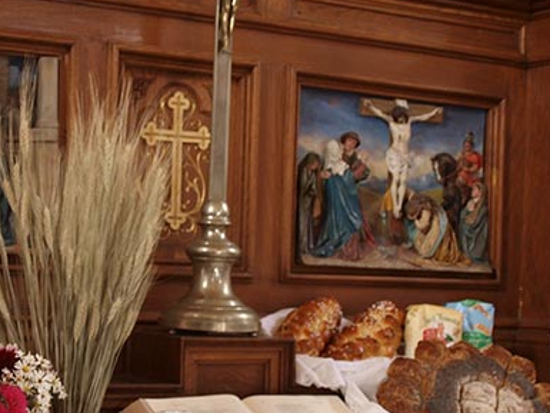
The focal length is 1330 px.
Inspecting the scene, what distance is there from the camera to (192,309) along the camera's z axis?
3623 millimetres

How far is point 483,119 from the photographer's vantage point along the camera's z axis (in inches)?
187

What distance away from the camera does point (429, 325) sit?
4216 millimetres

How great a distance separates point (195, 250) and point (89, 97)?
58cm

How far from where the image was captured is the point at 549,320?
4564mm

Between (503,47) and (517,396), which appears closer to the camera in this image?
(517,396)

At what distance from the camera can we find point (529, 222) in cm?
470

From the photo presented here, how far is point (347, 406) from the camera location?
3655 millimetres

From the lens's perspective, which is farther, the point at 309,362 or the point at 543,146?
the point at 543,146

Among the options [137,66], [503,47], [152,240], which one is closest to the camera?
[152,240]

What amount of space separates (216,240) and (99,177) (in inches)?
21.8

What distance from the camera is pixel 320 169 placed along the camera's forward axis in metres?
4.34

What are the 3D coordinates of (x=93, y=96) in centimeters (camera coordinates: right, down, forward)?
(-50, -30, 365)

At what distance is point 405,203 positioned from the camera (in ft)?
14.8

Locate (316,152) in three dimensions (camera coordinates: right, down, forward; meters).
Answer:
(0.13, -0.17, 4.34)

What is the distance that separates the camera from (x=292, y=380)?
367 cm

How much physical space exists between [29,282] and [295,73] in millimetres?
1469

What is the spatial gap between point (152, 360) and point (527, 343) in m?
1.53

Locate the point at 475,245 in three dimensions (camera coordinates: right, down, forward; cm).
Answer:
(69, 14, 468)

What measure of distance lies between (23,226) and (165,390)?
595 millimetres

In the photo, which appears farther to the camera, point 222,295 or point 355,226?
point 355,226

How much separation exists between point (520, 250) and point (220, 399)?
1.70 metres

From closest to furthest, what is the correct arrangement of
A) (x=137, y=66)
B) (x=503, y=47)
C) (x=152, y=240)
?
1. (x=152, y=240)
2. (x=137, y=66)
3. (x=503, y=47)
